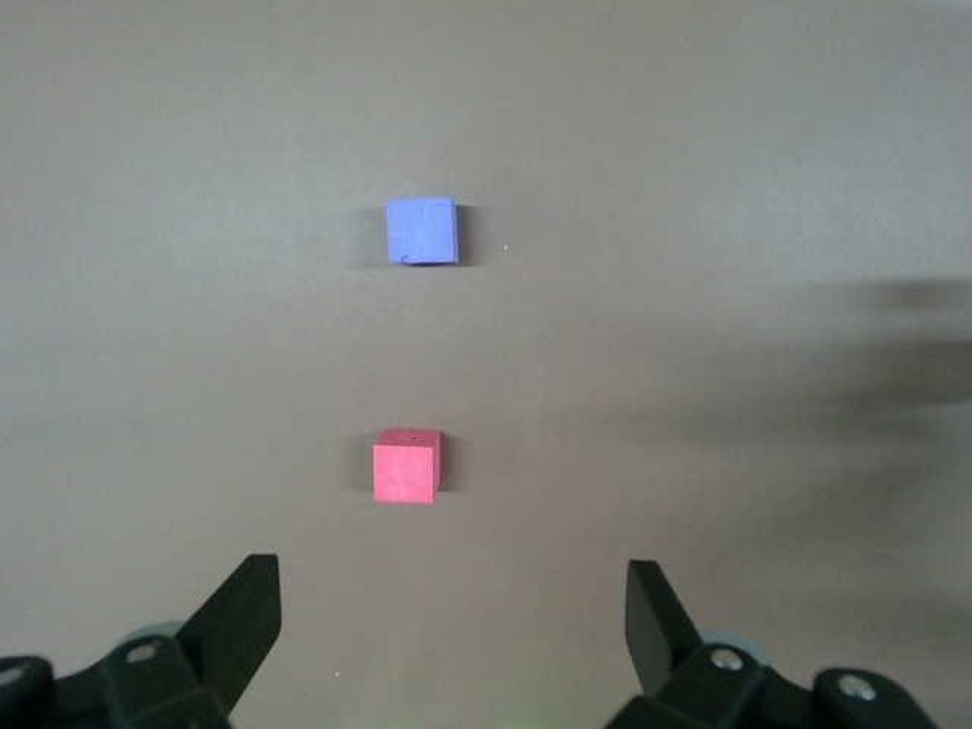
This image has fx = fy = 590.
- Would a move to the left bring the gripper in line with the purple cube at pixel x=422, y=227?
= yes
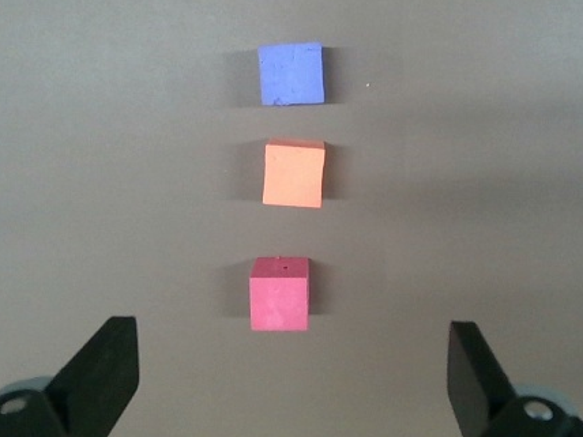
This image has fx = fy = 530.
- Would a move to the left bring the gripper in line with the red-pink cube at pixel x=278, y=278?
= yes
